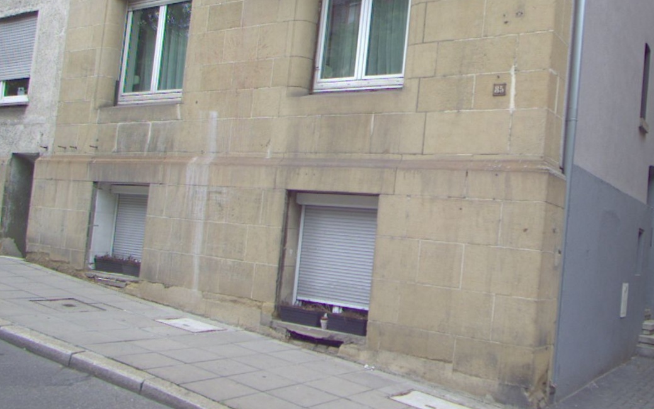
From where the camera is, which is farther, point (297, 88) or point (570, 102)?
point (297, 88)

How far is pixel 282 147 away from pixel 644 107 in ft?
19.9

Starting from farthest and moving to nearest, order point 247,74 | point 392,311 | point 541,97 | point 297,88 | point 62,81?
point 62,81 > point 247,74 > point 297,88 > point 392,311 > point 541,97

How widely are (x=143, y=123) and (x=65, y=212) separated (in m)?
2.17

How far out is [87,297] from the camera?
30.1 feet

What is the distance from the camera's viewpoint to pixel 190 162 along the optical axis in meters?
9.18

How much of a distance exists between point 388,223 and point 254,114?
2705mm

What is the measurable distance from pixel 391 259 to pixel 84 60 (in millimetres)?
7045

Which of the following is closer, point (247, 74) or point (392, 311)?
point (392, 311)

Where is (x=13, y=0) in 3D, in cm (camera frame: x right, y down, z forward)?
(-587, -372, 1299)

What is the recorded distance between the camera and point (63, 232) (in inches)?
431

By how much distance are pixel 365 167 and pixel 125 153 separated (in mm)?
4661

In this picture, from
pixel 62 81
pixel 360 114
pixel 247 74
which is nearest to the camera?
pixel 360 114

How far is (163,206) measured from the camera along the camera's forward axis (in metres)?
9.47

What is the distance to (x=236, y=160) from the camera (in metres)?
8.65

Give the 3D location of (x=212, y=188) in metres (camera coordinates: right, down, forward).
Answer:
(-1.53, -0.20, 8.86)

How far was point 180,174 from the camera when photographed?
9299 mm

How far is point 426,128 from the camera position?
6.90 meters

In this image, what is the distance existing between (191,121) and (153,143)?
85 cm

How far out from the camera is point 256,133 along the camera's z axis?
8.58 meters

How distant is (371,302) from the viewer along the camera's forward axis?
7316mm

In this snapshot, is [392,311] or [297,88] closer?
[392,311]

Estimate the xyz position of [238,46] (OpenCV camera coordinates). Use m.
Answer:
(-1.19, -2.11, 8.97)
